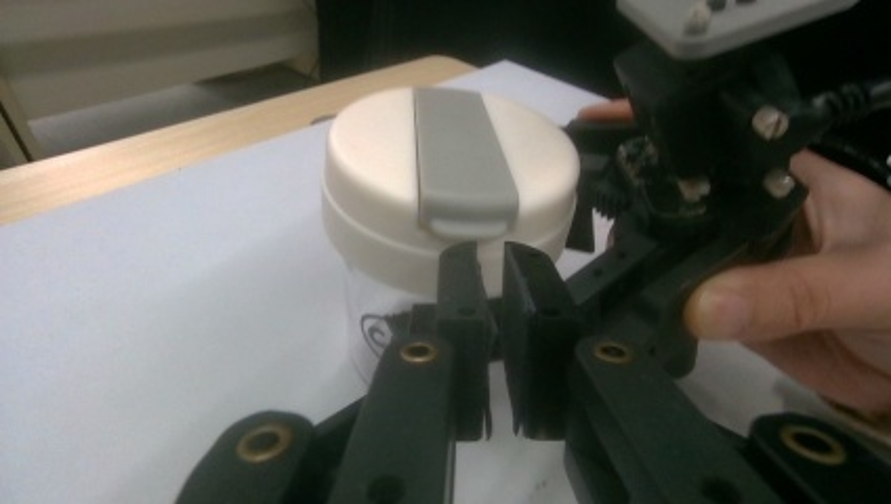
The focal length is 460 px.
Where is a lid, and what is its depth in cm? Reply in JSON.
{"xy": [452, 175], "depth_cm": 11.3}
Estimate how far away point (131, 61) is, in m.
1.291
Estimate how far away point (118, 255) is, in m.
0.244
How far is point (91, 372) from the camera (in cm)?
19.1
